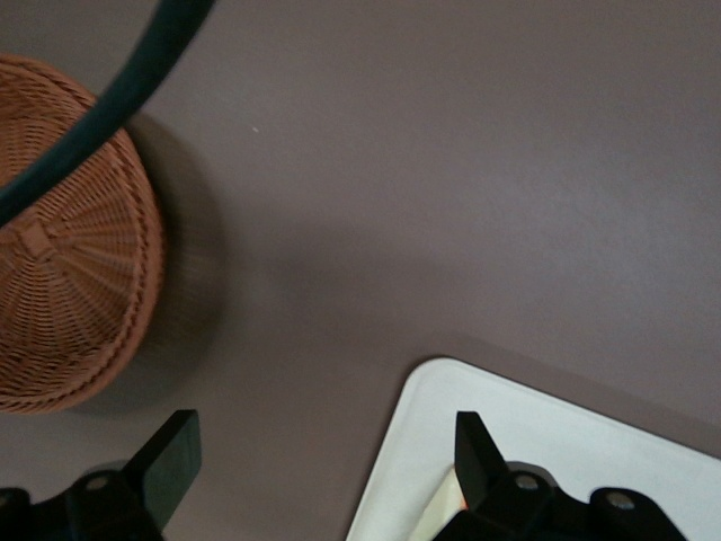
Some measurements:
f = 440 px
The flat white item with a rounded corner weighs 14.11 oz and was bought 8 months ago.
1. left or right of the jaws: the basket @ (68,282)
Tell me briefly.
Left, judging by the image.
2. What up/down adjustment of the end effector, in its own frame, centers it on the basket @ (68,282)? Round it. Tell me briefly.
1 centimeter up in the tool frame.
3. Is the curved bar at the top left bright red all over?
No, it's dark green.
4. How far away from the viewer does the basket @ (68,282) sit? Round it. Tell me briefly.
Looks like 39 centimeters.
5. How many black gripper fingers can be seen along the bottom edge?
Two.
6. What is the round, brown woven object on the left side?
It is a wicker basket.
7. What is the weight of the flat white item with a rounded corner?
The flat white item weighs 14.11 oz.
